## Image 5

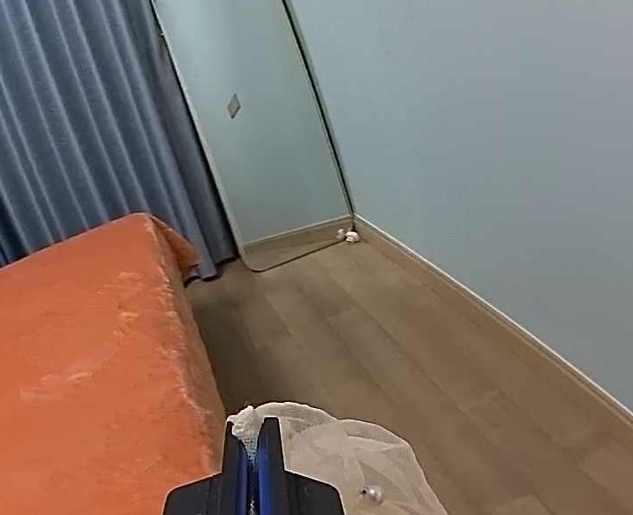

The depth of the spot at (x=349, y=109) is 1.91 metres.
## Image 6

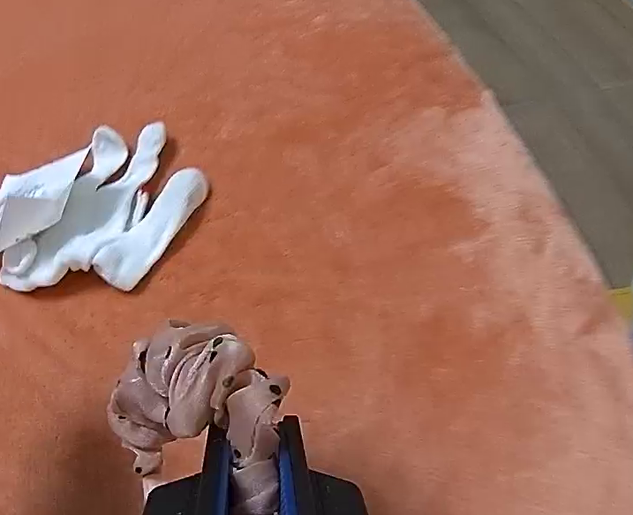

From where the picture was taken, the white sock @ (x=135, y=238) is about 0.25 metres away.
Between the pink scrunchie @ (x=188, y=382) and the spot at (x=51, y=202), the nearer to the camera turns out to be the pink scrunchie @ (x=188, y=382).
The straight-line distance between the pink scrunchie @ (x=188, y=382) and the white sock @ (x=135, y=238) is 0.15 metres.
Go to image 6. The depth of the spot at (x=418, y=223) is 0.24 metres.
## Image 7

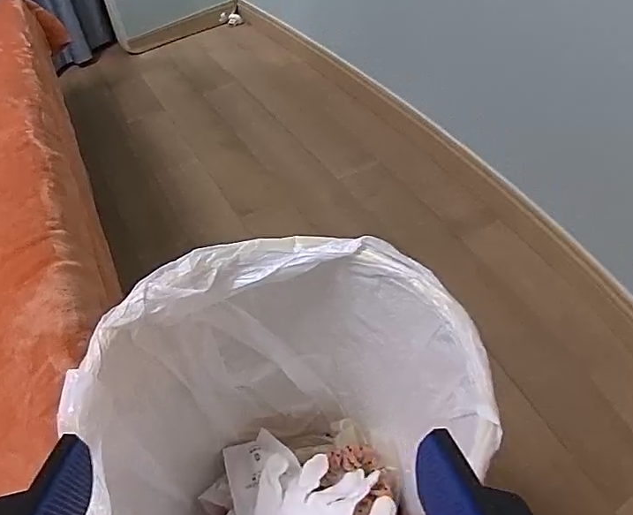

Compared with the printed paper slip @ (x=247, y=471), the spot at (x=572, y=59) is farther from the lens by 0.34 metres.
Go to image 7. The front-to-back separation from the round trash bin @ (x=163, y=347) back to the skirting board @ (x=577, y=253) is 0.58 metres.
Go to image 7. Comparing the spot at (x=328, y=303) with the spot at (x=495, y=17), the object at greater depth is the spot at (x=495, y=17).
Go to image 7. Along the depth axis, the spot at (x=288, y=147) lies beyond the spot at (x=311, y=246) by 0.99 metres.
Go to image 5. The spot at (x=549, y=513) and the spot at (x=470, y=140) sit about 0.86 metres from each other.
